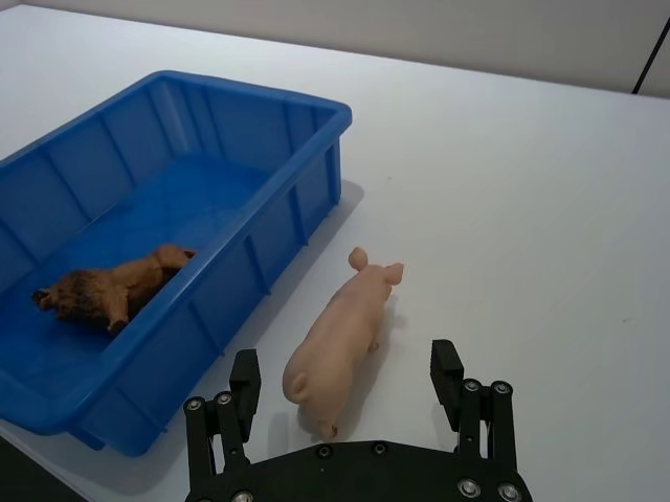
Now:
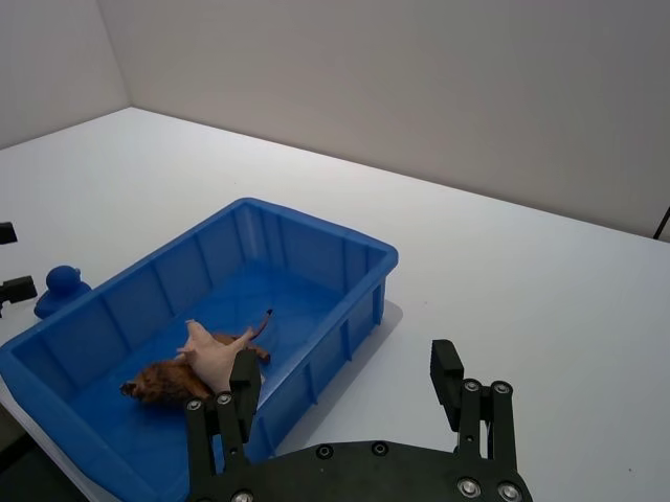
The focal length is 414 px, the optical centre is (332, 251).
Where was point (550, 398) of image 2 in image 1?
[534, 261]
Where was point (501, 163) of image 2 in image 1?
[465, 23]
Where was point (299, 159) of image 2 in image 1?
[233, 46]
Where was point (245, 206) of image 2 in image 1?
[162, 82]
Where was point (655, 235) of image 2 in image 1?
[635, 89]
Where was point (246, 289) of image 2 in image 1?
[178, 184]
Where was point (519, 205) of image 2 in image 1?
[486, 73]
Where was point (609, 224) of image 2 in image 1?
[585, 83]
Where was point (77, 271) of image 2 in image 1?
out of view
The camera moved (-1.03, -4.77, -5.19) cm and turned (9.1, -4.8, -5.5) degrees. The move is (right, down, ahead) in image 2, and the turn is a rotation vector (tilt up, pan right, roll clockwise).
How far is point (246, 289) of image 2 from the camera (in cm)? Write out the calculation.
Same point in image 1: (178, 184)
Lens distortion: small
With the camera's turn undone = (178, 184) rotated by (-9.1, 4.8, 5.5) degrees = (222, 239)
Parallax in y = 239 - 289 = -50 px
Pixels from centre = 239 - 251 = -12 px
Depth = (focal length * move down - pixels from centre * move ahead) / parallax = (414 * (-4.77) - (-12) * (-5.19)) / (-50) = (-1974.78 - 62.28) / (-50) = -2037.06 / (-50) = 40.7 cm
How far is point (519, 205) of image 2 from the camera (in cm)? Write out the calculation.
Same point in image 1: (486, 73)
Lens distortion: small
With the camera's turn undone = (486, 73) rotated by (-9.1, 4.8, 5.5) degrees = (531, 158)
Parallax in y = 158 - 205 = -47 px
Pixels from centre = 158 - 251 = -93 px
Depth = (focal length * move down - pixels from centre * move ahead) / parallax = (414 * (-4.77) - (-93) * (-5.19)) / (-47) = (-1974.78 - 482.67) / (-47) = -2457.45 / (-47) = 52.3 cm
